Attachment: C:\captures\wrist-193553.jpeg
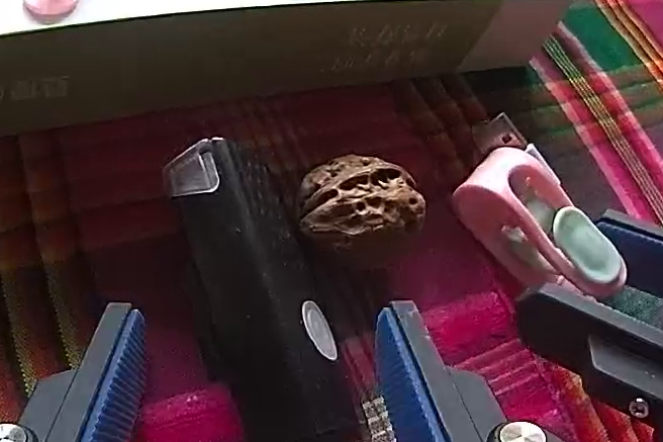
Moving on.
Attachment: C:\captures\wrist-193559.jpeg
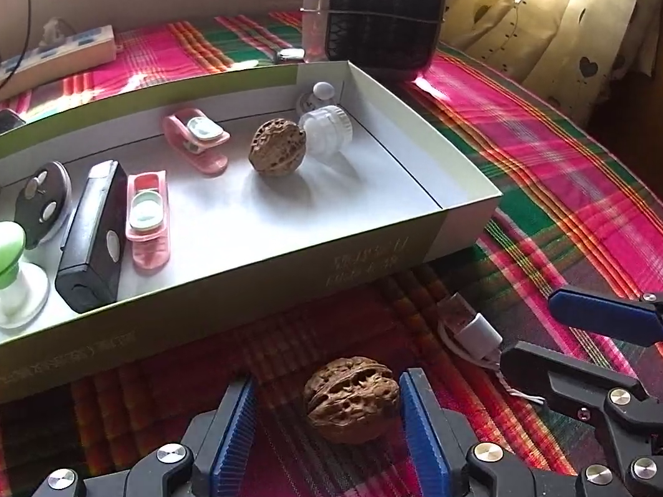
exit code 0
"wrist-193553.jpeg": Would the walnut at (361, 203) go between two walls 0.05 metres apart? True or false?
True.
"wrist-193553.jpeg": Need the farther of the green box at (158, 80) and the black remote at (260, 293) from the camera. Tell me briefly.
The green box, by depth.
